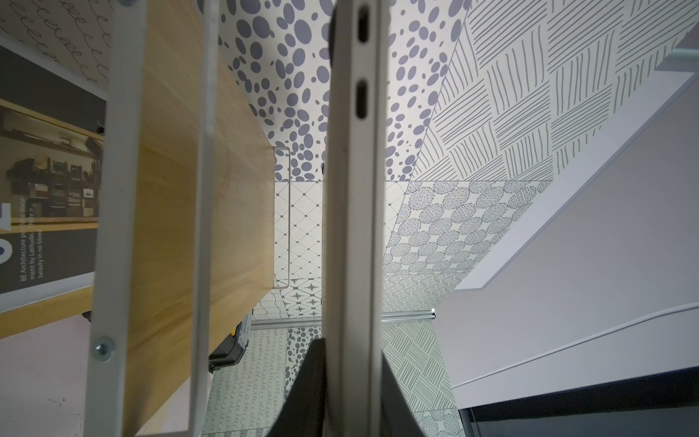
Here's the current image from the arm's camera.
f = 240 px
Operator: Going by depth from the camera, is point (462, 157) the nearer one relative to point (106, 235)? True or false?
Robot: false
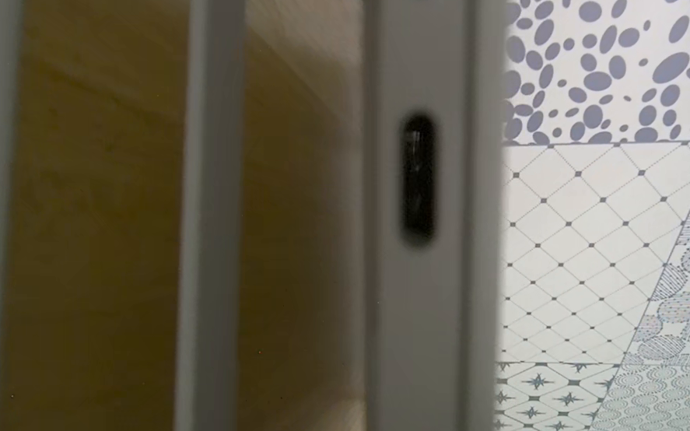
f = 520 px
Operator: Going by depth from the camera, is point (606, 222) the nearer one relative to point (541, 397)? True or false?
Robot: true
